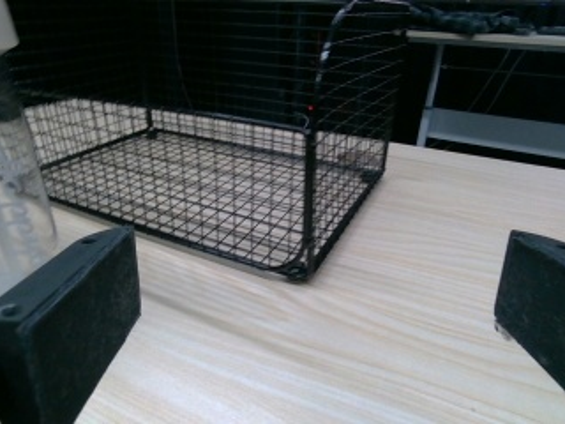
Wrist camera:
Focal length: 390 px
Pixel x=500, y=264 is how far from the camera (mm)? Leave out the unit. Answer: 284
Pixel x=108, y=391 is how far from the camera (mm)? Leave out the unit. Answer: 183
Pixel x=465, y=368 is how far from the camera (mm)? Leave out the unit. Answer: 201
